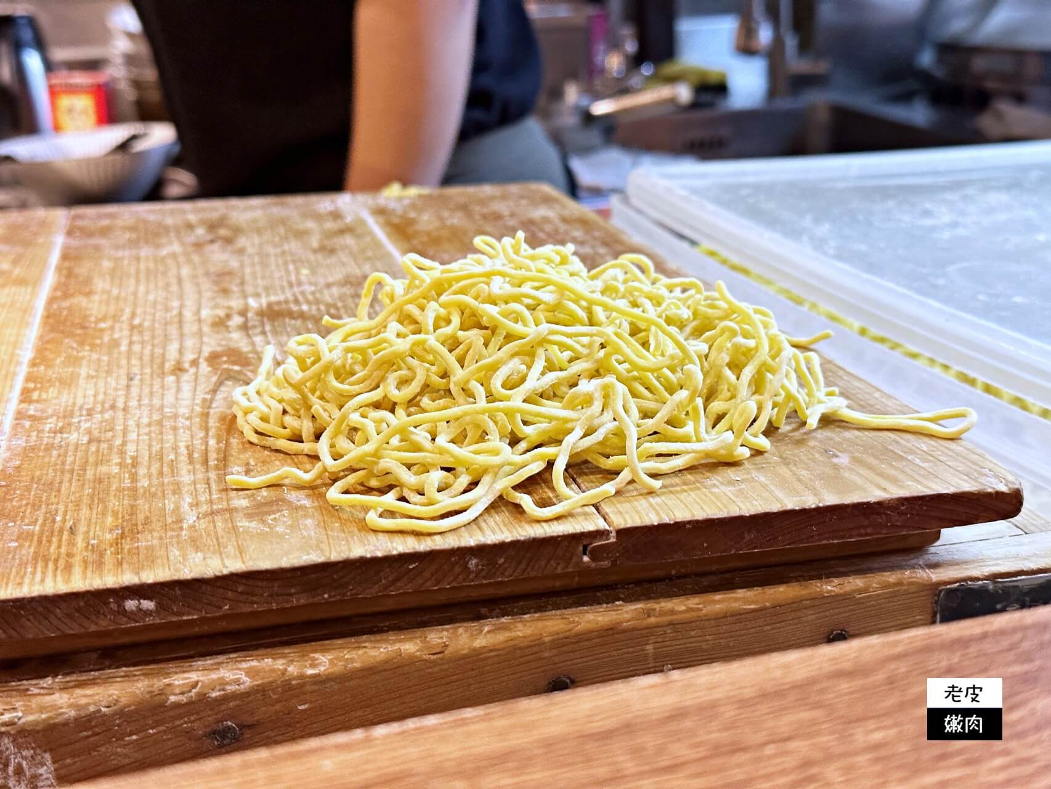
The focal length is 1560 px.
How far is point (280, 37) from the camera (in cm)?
116.6
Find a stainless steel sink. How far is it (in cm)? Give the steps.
Pixel: (790, 132)
Edge pixels: (614, 132), (970, 129)
Span in the image = sqrt((970 - 614)^2 + (132 - 129)^2) = 356 px
True span: about 42.0 cm
Distance = focal length * true span / span in the image = 1560 * 42.0 / 356 = 184.0 cm
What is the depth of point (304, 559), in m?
0.599
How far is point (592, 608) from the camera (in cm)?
63.1
